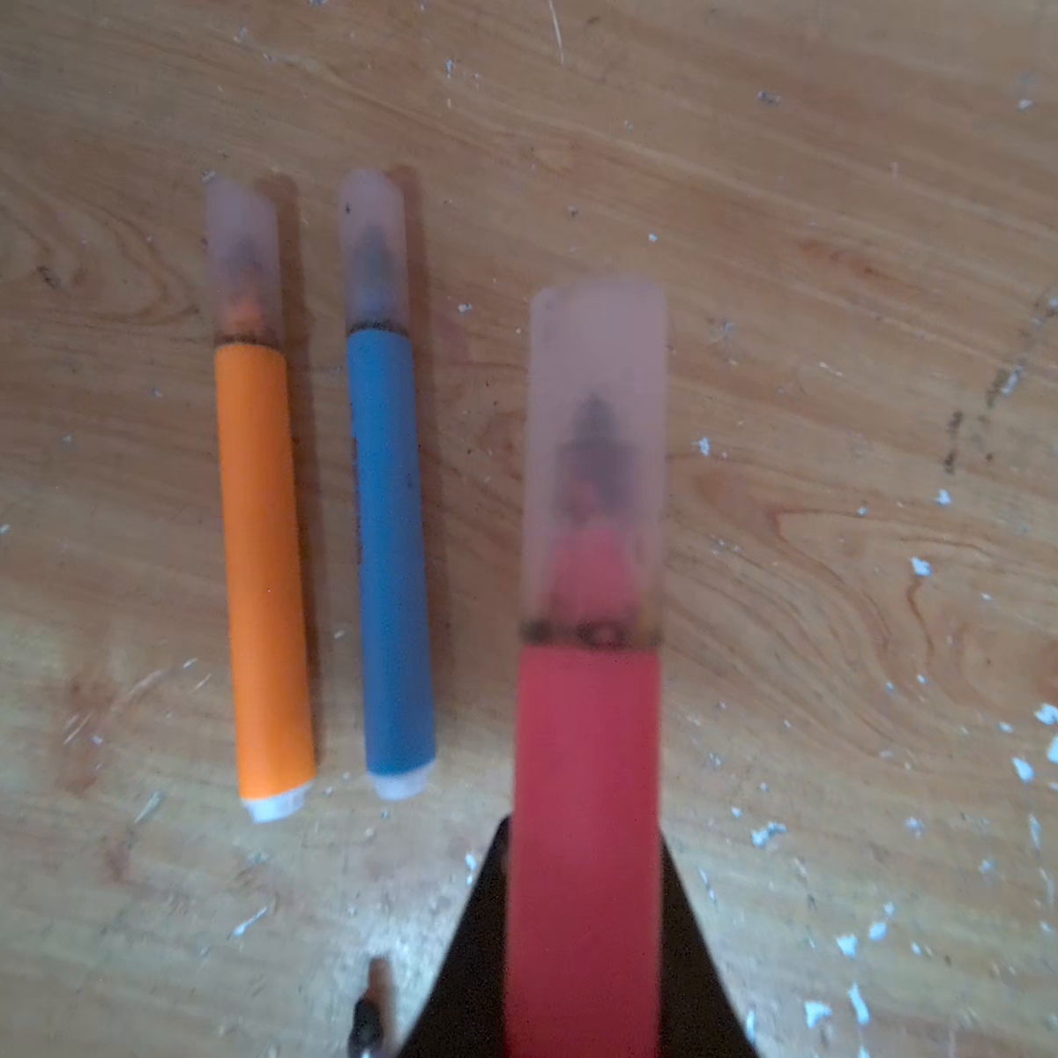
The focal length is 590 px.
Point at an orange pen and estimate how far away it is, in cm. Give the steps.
Location: (252, 394)
Opposite edges: (239, 185), (280, 818)
Size in the image = sqrt((280 - 239)^2 + (818 - 185)^2) = 634 px
True size ≈ 13.4 cm
Distance from the camera = focal length * true size / size in the image = 590 * 13.4 / 634 = 12.5 cm
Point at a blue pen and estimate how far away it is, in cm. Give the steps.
Location: (369, 200)
Opposite edges: (371, 170), (403, 798)
Size in the image = sqrt((403 - 371)^2 + (798 - 170)^2) = 629 px
True size ≈ 13.4 cm
Distance from the camera = focal length * true size / size in the image = 590 * 13.4 / 629 = 12.6 cm
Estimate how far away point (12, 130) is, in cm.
14.6
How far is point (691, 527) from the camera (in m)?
0.152
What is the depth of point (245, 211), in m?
0.138
